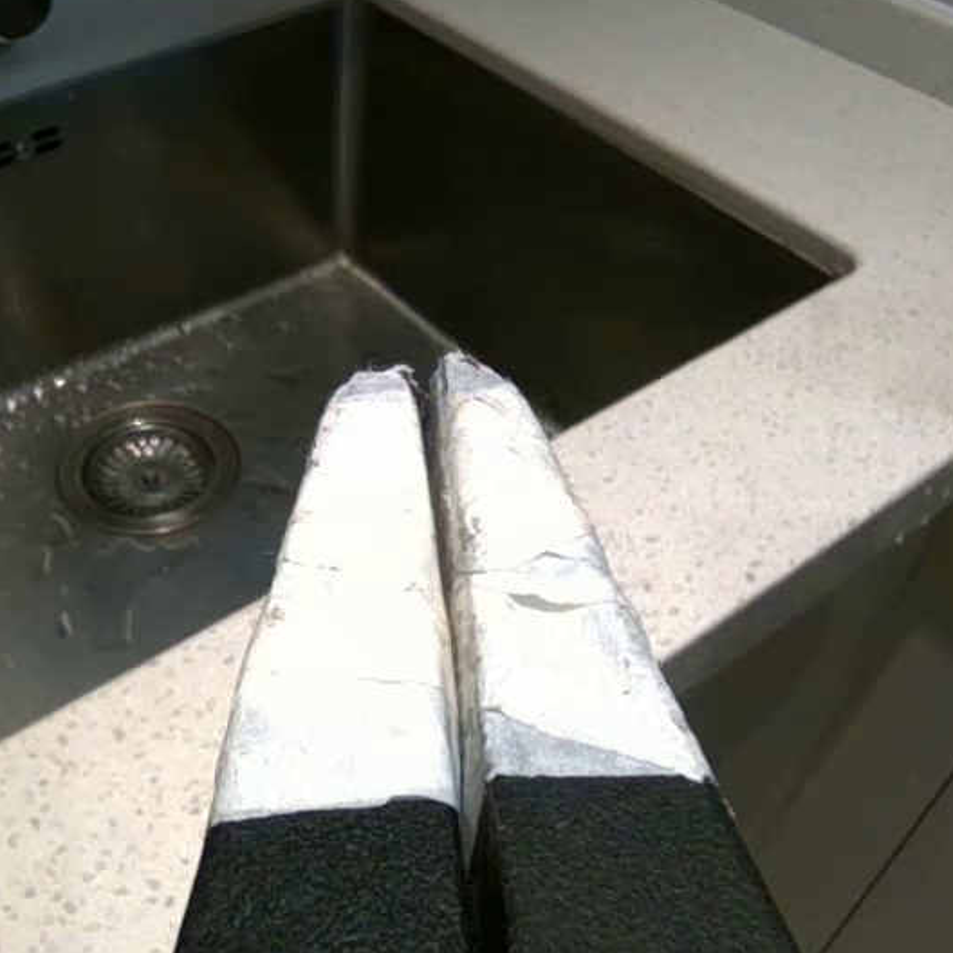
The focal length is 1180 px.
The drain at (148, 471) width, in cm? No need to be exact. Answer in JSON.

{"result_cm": 11}

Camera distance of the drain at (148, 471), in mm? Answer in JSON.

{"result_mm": 741}

